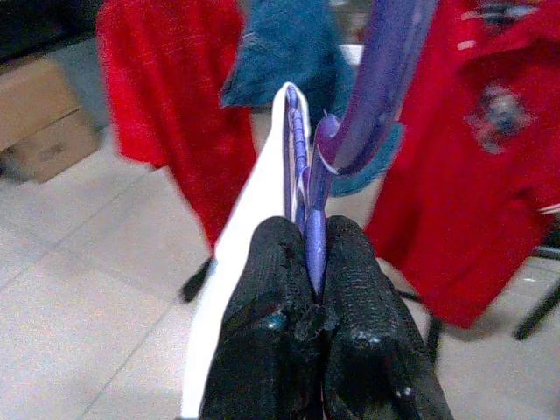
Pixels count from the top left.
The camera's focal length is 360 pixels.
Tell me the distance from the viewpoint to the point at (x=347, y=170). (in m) 0.063m
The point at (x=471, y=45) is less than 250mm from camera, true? no
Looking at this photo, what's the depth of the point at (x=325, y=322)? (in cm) 6.1cm
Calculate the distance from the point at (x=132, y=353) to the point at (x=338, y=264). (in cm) 99.4cm
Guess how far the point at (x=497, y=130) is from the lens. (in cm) 49.1cm
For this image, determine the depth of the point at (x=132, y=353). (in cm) 90.5cm
